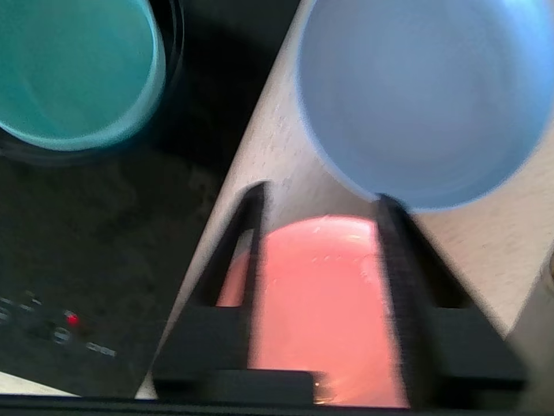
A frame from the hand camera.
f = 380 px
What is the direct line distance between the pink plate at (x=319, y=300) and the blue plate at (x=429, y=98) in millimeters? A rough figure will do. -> 183 mm.
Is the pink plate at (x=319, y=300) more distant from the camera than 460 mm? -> Nope.
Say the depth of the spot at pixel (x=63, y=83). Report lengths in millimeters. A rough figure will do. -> 257 mm.
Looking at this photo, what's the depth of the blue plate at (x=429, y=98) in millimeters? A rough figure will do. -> 292 mm.
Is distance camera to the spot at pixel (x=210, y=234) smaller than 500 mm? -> Yep.
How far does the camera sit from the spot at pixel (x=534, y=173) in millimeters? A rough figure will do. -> 309 mm.
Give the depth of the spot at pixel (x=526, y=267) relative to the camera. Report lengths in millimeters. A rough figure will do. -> 320 mm.
